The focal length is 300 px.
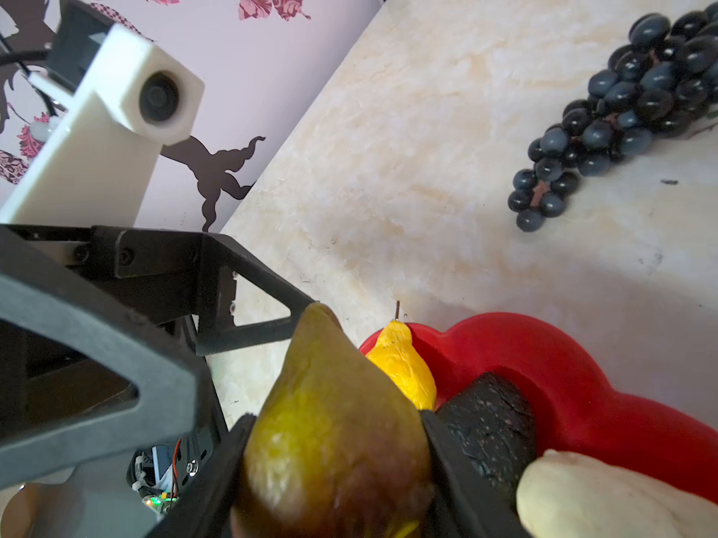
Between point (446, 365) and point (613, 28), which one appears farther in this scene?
point (613, 28)

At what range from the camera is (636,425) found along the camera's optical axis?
15.5 cm

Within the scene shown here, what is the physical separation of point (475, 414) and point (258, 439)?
0.505 ft

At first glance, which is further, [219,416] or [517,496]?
[219,416]

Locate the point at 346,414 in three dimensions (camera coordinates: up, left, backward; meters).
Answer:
(-0.030, 0.003, -0.068)

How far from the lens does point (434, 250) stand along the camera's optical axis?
0.301 m

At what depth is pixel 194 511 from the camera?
59mm

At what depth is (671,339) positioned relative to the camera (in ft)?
0.630

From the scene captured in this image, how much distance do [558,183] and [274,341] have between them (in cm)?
23.8

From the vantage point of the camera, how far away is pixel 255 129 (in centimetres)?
60.1

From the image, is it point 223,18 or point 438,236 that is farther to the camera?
point 223,18

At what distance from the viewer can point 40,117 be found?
40.8cm

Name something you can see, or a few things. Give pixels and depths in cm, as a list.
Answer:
- brown pear [331,429]: 6.5 cm

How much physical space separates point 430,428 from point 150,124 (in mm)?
150

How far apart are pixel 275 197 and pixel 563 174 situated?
1.345 feet

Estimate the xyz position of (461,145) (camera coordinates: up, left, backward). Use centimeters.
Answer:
(12.6, -11.0, -33.5)

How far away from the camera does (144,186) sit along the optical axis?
13.7 cm

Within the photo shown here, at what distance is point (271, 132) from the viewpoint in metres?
0.624
